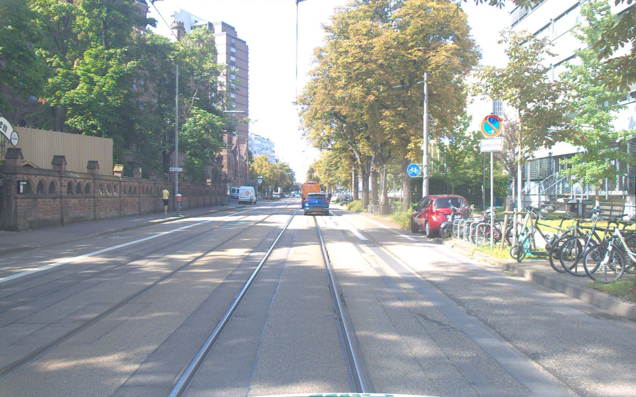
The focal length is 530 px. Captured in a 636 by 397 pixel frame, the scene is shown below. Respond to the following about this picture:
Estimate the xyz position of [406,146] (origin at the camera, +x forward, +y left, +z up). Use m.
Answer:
(28.58, -4.45, 2.47)

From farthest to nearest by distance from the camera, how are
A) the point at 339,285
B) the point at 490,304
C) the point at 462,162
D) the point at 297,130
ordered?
the point at 297,130 → the point at 462,162 → the point at 339,285 → the point at 490,304

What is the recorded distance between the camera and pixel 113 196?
2889 cm

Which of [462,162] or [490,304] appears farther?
[462,162]

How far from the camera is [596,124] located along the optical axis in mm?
23615

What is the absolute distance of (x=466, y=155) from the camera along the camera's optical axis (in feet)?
129

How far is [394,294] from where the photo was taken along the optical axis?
8061mm

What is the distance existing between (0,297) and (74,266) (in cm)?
344

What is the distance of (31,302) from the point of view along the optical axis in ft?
24.4

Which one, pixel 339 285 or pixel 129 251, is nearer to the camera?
pixel 339 285

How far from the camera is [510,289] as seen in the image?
29.4 ft

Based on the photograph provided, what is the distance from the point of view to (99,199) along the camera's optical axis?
27.0 meters

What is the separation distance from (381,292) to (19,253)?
1058 centimetres

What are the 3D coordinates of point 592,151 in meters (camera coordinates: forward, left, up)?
(24.10, -12.11, 1.90)

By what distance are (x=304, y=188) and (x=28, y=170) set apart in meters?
34.8

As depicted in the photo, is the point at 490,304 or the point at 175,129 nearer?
the point at 490,304

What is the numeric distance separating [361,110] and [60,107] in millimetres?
21573

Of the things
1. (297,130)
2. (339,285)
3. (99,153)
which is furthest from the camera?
(297,130)

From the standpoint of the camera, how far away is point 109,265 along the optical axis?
451 inches

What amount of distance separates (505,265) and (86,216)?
20.5 metres

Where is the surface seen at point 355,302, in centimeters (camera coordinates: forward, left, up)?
(746, -46, -143)

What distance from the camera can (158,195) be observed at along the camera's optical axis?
123 feet

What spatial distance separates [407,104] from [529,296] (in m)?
19.1
